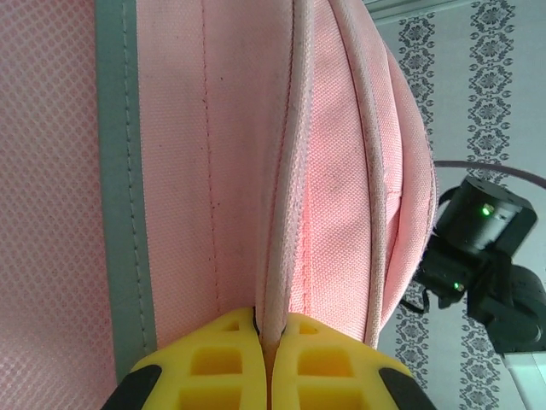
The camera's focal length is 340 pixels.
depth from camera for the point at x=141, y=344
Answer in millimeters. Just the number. 84
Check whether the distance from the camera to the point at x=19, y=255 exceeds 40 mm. yes
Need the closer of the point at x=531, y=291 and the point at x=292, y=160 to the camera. point at x=292, y=160
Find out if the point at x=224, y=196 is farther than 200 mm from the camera no
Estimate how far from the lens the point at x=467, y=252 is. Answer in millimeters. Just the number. 335
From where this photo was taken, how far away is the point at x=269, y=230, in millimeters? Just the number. 77
